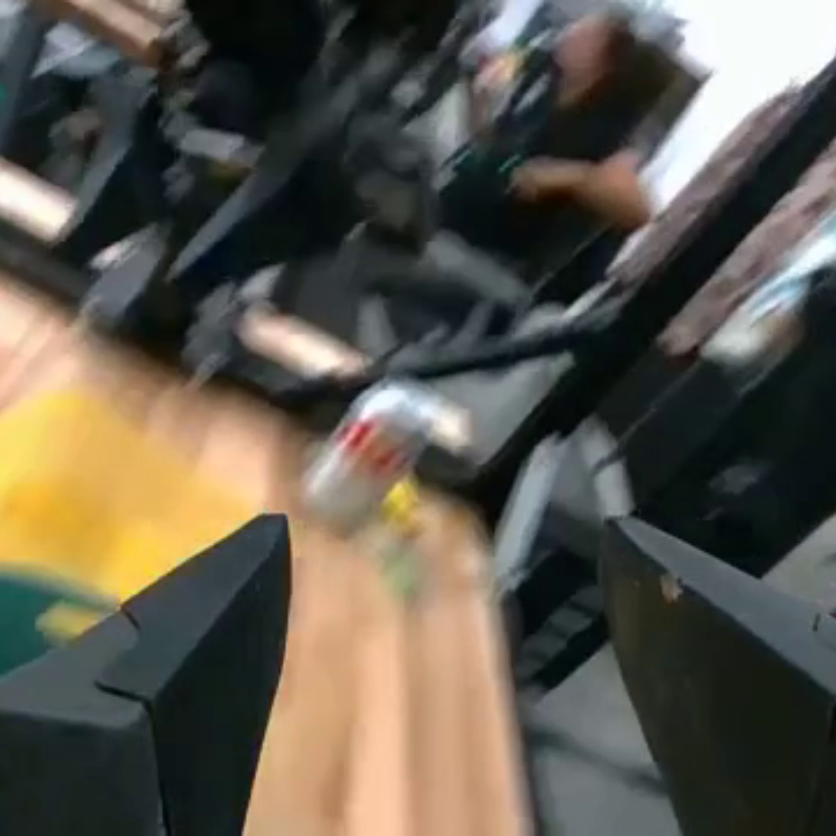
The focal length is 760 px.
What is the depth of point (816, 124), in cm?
55.5
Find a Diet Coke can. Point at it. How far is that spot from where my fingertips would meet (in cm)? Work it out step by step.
Where the fingertips would meet: pixel (455, 556), depth ~ 11.0 cm
Diet Coke can: pixel (368, 456), depth ~ 58.2 cm
Forward = object depth - fingertip depth = 58.2 - 11.0 = 47.2 cm
Right of the fingertips ~ -2.4 cm
Down from the fingertips ~ 0.5 cm
Distance = sqrt(forward**2 + right**2 + down**2) = sqrt(47.2**2 + (-2.4)**2 + 0.5**2) = 47.3 cm
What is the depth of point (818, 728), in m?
0.062
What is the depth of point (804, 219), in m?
2.899
